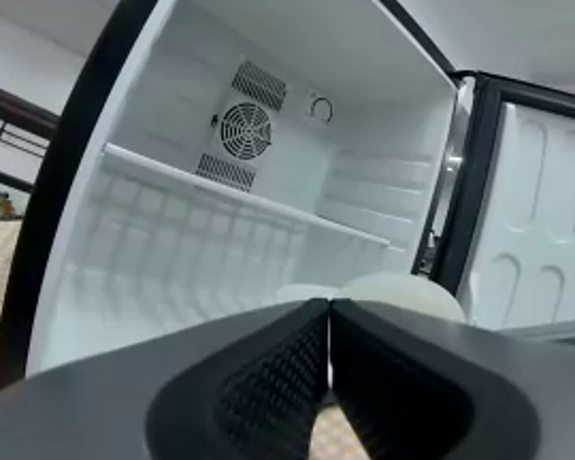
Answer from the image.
Query: Distance of point x=165, y=277 from camera < 31 cm? Write 1 for yes and 0 for no.
Result: 0
Query: How far is point x=158, y=13 from where the picture was taken? A rough figure will do.
Result: ~17 cm
Query: What's the length of the vector from point x=122, y=316 to point x=461, y=184? A rough figure will do.
Result: ~42 cm
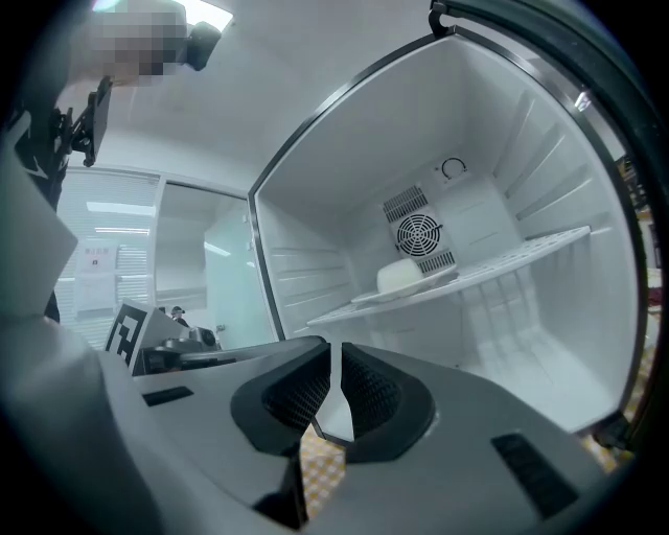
Query: Distance of point x=372, y=356 from camera < 3.7 cm? Write 1 for yes and 0 for no.
Result: 0
Query: How far is point x=441, y=301 from where the picture was taken? A rough figure will do.
Result: ~27 cm
Query: What's the length of the vector from point x=390, y=157 to point x=340, y=254? A rough figure will do.
Result: ~23 cm
